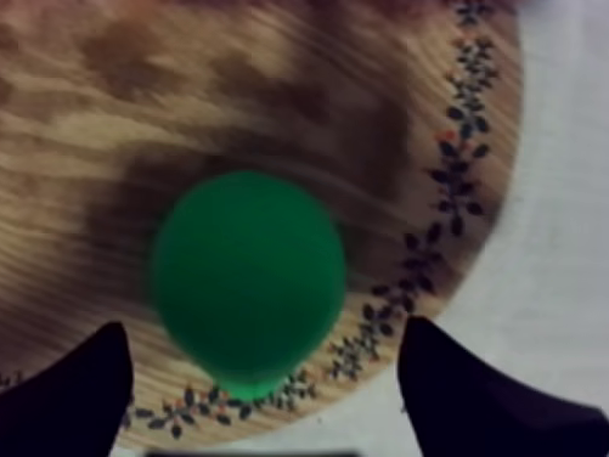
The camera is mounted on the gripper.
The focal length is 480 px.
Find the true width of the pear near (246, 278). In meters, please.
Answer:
0.058 m
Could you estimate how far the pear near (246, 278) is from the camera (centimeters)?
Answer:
12.6 cm
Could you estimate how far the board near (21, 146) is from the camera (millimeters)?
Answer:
153 mm
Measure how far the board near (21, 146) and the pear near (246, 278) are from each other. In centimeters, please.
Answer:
10.1 cm
